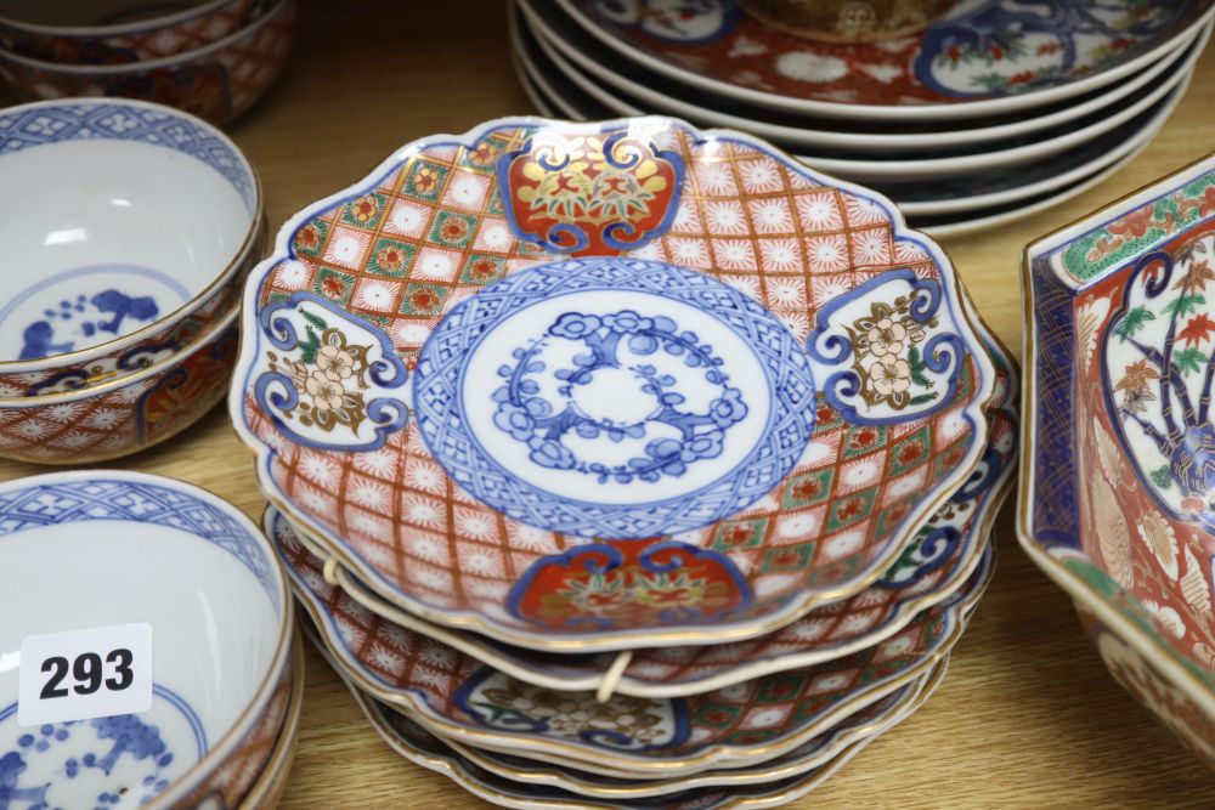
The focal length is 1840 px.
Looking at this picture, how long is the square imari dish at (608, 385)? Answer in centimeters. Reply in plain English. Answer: 21.5cm, roughly.
